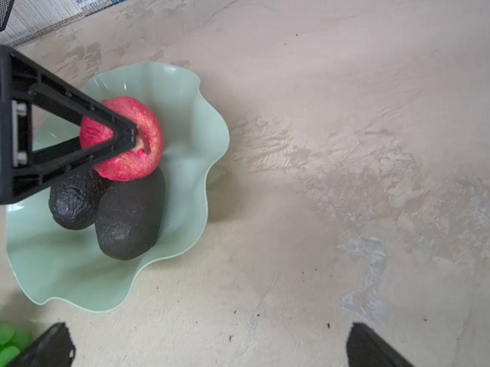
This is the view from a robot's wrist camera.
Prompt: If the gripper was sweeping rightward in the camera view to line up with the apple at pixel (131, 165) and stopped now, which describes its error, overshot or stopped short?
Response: overshot

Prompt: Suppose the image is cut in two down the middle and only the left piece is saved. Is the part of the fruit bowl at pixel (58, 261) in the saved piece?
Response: yes

